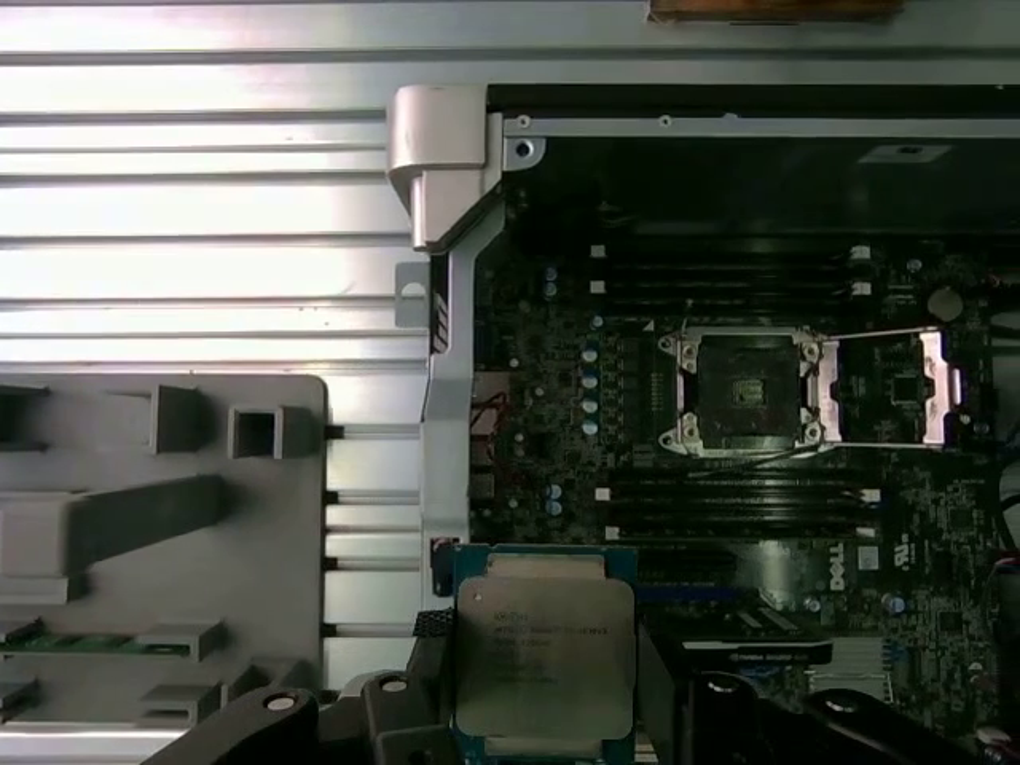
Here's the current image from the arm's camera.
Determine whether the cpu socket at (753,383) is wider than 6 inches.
No.
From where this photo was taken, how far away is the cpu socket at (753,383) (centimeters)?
It's 36.2 centimeters away.
